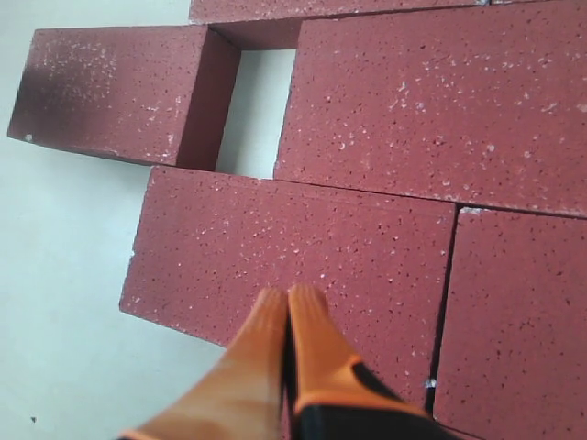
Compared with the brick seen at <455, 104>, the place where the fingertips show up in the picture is lower.
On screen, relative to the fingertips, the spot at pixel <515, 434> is lower.
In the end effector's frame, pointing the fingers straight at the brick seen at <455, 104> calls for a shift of 100 mm to the right and 32 mm up.
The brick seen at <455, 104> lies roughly 201 mm from the fingertips.
